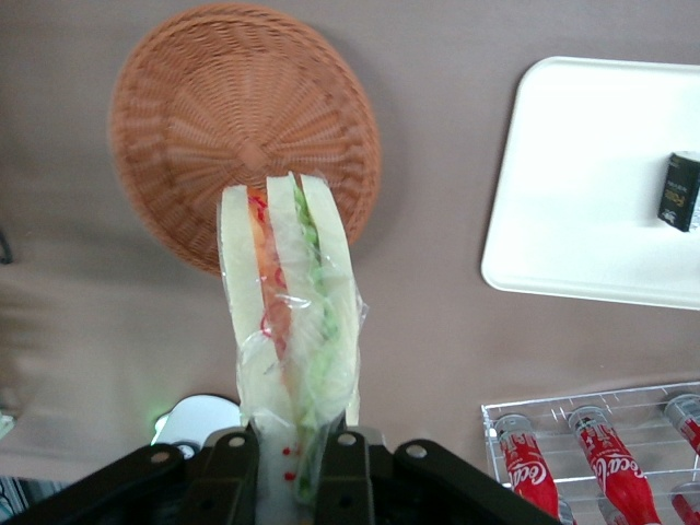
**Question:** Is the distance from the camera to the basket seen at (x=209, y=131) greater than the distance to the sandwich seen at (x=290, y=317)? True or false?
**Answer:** true

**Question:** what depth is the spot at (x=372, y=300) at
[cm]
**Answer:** The camera is 57.1 cm from the spot at (x=372, y=300).

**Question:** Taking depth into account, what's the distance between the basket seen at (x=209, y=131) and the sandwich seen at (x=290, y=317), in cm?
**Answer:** Best guess: 41.7 cm.

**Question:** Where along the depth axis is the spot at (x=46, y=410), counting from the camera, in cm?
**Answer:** The spot at (x=46, y=410) sits about 72.5 cm away.

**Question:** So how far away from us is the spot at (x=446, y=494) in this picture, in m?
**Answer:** It's roughly 0.095 m from the lens.

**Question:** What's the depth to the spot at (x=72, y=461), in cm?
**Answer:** The depth is 77.3 cm.

